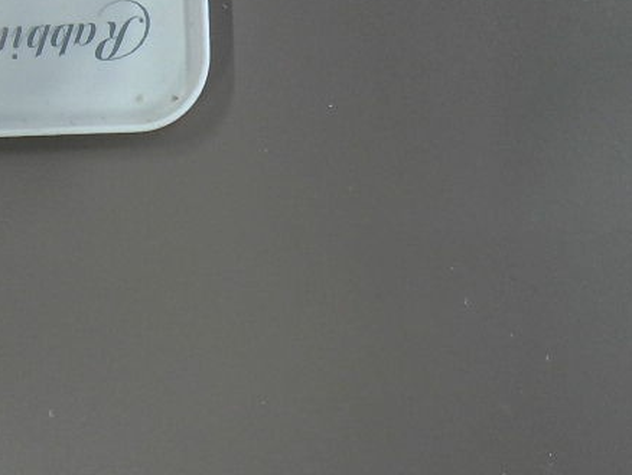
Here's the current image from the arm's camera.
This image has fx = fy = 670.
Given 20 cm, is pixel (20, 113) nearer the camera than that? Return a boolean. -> False
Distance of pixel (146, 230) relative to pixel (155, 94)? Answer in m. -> 0.065 m or so.
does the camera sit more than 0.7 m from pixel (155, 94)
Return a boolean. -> False
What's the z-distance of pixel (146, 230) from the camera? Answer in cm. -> I'd estimate 32.7 cm.
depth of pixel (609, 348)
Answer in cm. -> Looks like 33.5 cm.
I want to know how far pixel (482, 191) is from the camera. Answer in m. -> It's 0.332 m away.
